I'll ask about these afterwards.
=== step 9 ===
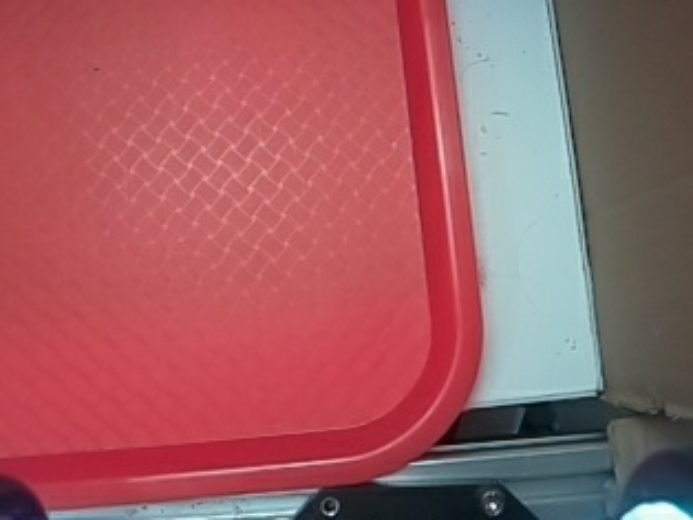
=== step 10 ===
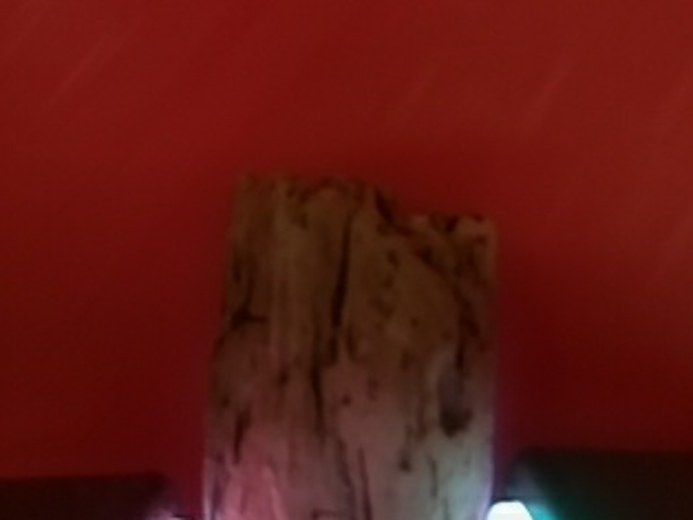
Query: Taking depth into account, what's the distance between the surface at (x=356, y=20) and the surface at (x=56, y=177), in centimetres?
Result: 4.5
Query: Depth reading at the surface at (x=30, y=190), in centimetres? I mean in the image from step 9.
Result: 29.4
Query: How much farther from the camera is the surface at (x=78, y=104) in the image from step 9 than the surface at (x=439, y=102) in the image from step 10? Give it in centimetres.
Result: 20.4
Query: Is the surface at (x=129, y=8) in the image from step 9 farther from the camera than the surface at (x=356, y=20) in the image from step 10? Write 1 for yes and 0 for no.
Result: 1
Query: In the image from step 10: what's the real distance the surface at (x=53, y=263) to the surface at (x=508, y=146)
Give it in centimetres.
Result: 6.2
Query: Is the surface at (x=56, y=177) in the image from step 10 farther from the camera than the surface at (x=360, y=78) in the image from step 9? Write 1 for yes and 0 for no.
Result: 0
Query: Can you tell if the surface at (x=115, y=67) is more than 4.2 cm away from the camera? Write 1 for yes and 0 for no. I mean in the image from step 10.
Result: 1
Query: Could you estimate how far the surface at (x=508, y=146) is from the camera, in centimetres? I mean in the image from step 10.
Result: 9.3
